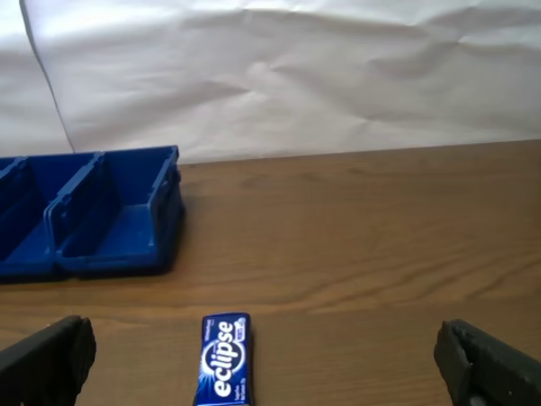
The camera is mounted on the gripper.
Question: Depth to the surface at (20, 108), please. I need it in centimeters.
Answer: about 54.8 centimeters

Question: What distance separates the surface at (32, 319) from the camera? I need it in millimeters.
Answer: about 332 millimeters

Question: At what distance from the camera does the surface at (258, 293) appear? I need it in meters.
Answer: about 0.349 meters

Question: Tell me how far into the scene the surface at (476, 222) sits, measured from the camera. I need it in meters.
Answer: about 0.432 meters

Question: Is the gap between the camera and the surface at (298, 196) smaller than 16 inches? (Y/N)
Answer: N

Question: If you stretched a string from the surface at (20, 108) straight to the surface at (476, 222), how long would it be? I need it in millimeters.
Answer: about 647 millimeters

